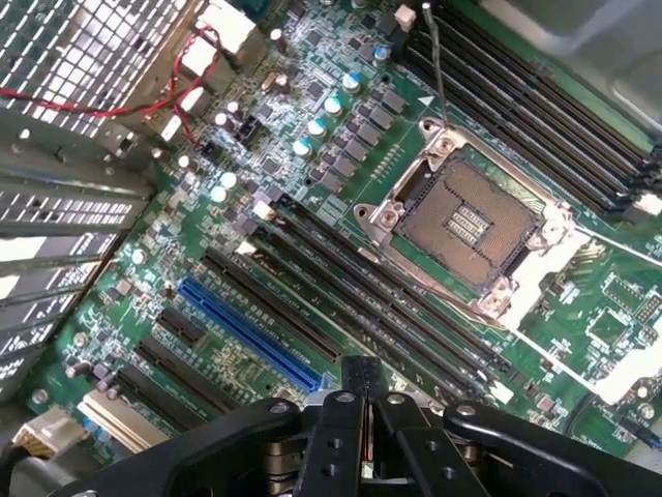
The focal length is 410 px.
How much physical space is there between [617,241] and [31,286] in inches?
11.19

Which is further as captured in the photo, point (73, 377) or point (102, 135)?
point (73, 377)

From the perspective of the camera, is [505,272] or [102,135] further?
[505,272]

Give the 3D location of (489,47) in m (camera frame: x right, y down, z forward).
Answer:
(0.080, -0.103, 0.202)

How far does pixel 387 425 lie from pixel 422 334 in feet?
0.383

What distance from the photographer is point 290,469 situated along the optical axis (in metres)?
0.101

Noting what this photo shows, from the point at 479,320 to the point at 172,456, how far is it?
0.556ft

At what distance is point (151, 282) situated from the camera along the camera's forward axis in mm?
223

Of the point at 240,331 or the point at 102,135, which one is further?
the point at 240,331

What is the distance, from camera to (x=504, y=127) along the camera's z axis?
7.99 inches

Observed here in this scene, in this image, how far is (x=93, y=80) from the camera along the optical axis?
15.9 centimetres

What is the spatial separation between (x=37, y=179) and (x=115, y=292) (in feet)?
0.309

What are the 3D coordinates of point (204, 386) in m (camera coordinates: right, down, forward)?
(-0.067, 0.071, 0.217)

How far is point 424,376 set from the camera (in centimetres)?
21.1

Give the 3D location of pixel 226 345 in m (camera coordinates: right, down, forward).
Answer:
(-0.057, 0.050, 0.222)

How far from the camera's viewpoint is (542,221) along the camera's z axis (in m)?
0.204

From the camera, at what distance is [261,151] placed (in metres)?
0.215

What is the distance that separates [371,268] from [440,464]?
135mm

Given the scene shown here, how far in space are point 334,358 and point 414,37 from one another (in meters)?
0.164

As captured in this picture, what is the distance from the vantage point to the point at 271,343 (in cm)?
21.7

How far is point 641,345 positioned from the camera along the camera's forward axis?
20.9 cm
